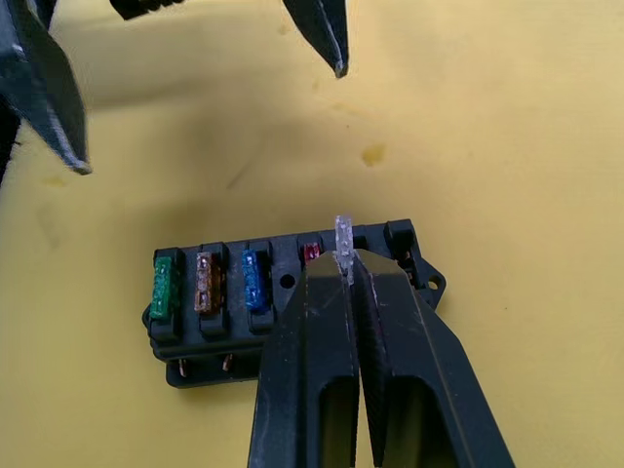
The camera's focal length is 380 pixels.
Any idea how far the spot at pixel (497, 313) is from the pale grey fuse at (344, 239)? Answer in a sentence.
It's about 7.5 cm.
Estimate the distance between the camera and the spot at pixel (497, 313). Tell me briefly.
Close to 13.9 cm.
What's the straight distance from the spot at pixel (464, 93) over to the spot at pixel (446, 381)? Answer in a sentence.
I get 17.0 cm.
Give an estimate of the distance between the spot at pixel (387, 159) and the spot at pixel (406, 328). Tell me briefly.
Looks like 12.1 cm.
